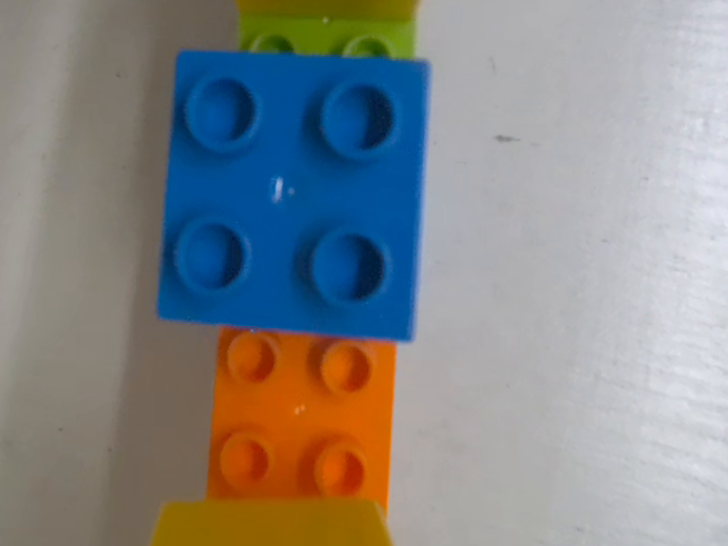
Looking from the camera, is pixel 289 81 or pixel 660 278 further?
pixel 660 278

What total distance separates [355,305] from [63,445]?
11.7 cm

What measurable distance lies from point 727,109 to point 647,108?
18mm

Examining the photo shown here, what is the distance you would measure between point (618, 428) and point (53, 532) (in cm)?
14.3

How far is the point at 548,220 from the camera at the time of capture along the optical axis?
0.18 meters

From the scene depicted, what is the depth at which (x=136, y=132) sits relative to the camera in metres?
0.18

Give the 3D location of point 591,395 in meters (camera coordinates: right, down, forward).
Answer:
(0.053, 0.026, 0.180)

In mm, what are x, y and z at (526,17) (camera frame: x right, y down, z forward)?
(40, -61, 179)

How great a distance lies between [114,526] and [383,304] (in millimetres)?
118

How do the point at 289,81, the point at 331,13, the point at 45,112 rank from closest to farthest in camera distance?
the point at 289,81 → the point at 331,13 → the point at 45,112

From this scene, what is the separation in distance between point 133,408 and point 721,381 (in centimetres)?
14.3

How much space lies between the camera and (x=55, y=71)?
17.9 cm

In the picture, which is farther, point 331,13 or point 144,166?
point 144,166

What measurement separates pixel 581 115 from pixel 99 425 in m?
0.14

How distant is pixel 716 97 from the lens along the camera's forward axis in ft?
0.59

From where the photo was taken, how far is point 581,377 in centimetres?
18.0

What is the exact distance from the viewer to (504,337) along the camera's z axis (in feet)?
0.59

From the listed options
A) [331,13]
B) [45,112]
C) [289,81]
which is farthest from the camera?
[45,112]

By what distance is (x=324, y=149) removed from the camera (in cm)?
9.9

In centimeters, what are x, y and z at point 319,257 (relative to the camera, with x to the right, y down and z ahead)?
(-0.7, -0.2, 10.0)

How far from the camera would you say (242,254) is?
101 millimetres

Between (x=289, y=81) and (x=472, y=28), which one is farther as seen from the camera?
(x=472, y=28)

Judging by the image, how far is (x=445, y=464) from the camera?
0.18m
